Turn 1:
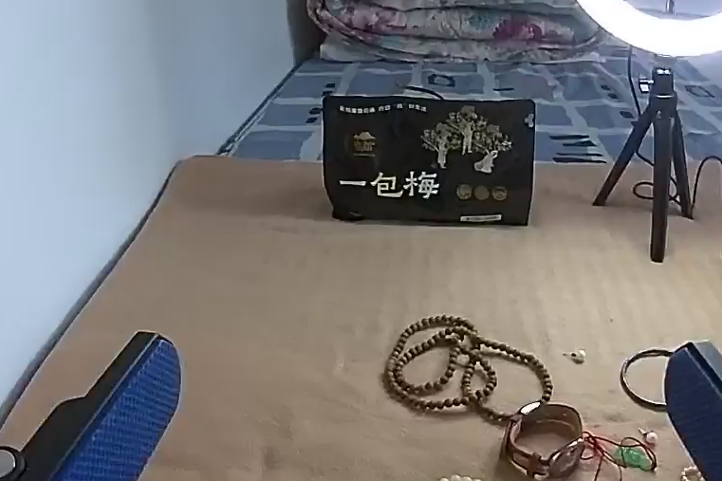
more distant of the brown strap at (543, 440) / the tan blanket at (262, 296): the tan blanket
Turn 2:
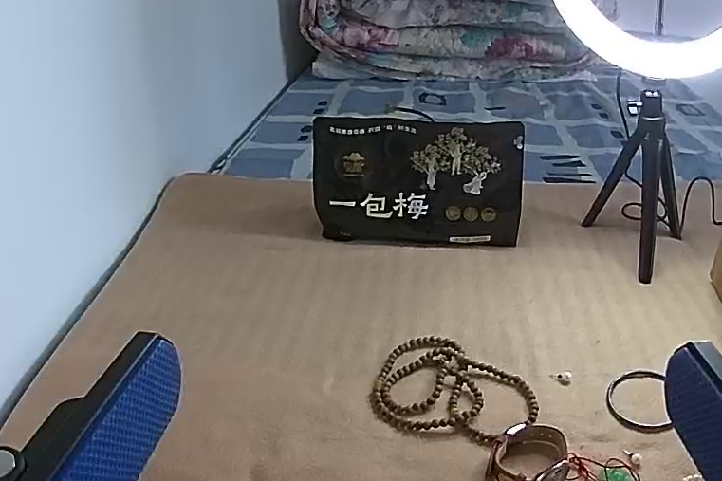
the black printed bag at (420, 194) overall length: 23.6 cm
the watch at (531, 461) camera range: 38.7 cm
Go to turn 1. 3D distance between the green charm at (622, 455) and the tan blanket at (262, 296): 35.7 cm
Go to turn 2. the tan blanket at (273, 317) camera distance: 54.5 cm
